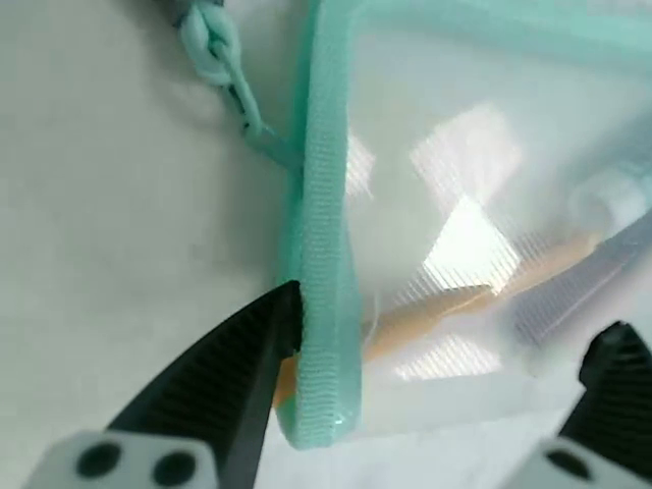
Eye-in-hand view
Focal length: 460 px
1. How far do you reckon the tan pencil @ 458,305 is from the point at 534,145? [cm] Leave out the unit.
7.4
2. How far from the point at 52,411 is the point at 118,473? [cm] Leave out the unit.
9.0
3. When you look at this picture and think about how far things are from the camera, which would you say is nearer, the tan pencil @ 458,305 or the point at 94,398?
point at 94,398
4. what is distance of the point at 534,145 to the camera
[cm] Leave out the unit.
19.3
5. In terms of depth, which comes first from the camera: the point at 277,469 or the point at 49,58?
point at 49,58
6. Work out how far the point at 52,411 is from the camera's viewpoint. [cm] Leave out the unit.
14.5
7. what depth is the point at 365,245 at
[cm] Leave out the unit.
17.4
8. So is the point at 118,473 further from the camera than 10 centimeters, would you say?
no
